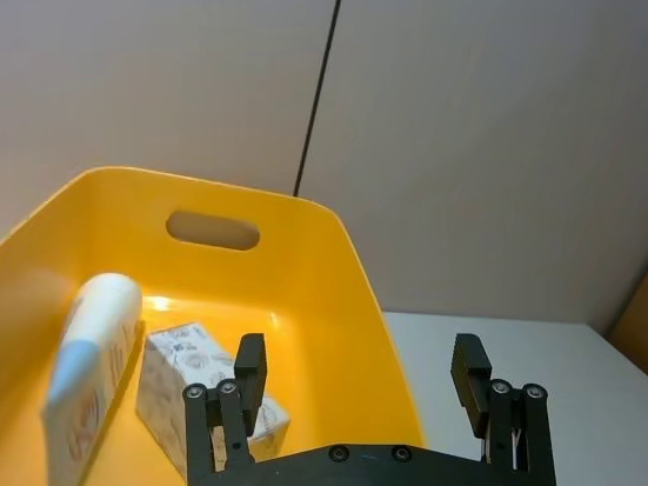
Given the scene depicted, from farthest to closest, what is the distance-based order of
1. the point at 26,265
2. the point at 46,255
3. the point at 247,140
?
the point at 247,140 → the point at 46,255 → the point at 26,265

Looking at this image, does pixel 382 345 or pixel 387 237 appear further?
pixel 387 237

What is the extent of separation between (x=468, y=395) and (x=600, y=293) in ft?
1.678

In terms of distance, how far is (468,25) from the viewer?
38.5 cm

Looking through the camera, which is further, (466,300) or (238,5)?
(466,300)

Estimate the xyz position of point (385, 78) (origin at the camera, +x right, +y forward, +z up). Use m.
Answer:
(0.052, 0.391, 0.138)

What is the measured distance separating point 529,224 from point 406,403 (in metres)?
0.342

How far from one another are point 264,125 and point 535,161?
27.1 cm

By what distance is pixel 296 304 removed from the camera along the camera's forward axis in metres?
0.414

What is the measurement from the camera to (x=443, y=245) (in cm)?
48.4

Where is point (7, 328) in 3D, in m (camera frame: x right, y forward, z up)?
(-0.174, 0.253, -0.047)

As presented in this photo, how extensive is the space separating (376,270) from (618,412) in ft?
0.905

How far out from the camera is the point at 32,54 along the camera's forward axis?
1.077 feet

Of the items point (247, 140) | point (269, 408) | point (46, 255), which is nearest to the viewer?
point (269, 408)

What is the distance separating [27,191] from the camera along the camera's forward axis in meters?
0.369

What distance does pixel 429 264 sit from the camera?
0.491 m

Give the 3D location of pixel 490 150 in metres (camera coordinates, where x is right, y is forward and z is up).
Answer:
(0.160, 0.442, 0.089)

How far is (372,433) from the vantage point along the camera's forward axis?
0.800 feet

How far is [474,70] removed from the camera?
40.3 cm

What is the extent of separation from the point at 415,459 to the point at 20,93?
0.366 m

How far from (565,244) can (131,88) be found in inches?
18.32

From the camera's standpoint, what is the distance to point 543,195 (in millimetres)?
480

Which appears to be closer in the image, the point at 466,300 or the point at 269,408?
the point at 269,408
